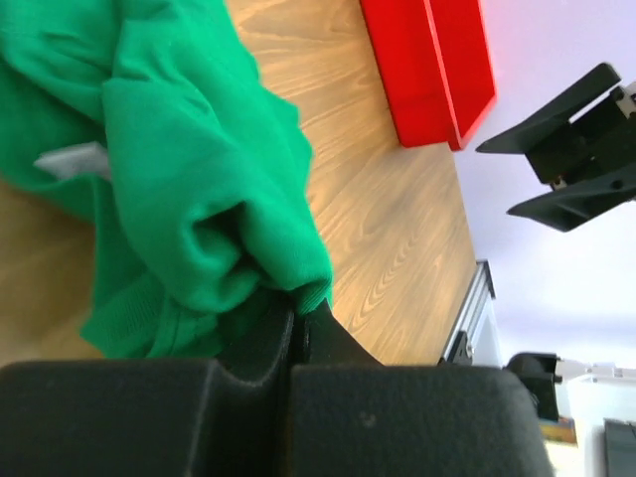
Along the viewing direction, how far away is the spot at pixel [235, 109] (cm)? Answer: 14.4 cm.
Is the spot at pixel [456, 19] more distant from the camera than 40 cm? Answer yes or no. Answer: Yes.
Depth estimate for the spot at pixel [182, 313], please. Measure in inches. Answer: 5.1 in.
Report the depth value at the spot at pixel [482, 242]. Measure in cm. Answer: 79.6 cm.
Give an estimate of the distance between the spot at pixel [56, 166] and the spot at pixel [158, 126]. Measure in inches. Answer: 2.6 in.
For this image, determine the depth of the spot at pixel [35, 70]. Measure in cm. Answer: 15.8 cm.
